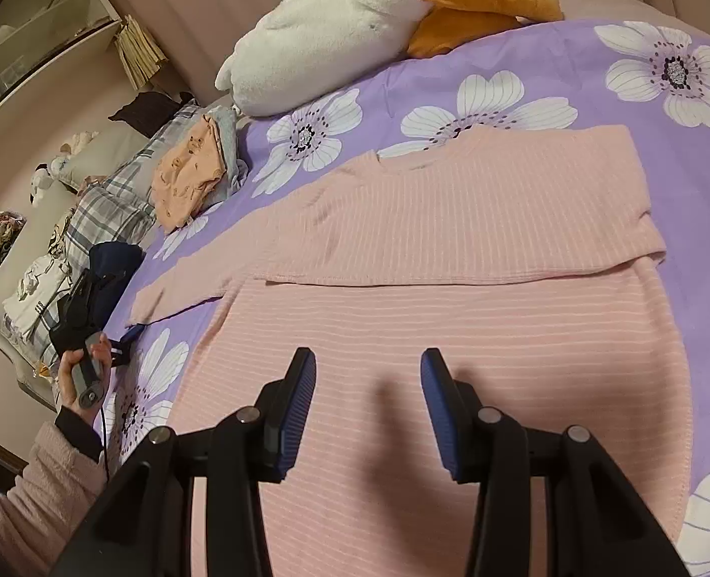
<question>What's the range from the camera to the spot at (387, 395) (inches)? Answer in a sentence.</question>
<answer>From the lens, the spot at (387, 395) is about 6.4 in away.</answer>
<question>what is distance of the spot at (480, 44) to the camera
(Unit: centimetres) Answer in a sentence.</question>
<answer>The spot at (480, 44) is at a depth of 29.3 cm.</answer>
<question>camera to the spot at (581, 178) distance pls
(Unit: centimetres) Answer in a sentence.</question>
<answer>In camera coordinates, the spot at (581, 178) has a depth of 17.0 cm.</answer>
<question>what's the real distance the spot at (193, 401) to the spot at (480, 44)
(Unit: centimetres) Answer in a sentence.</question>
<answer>The spot at (193, 401) and the spot at (480, 44) sit about 53.7 cm from each other.</answer>
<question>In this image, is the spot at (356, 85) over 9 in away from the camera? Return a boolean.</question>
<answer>true</answer>
